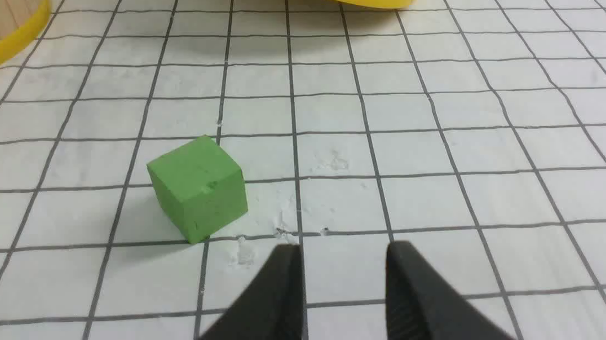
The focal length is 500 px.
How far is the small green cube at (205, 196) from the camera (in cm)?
25.8
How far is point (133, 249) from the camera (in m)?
0.26
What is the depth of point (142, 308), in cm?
23.1
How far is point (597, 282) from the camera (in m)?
0.24
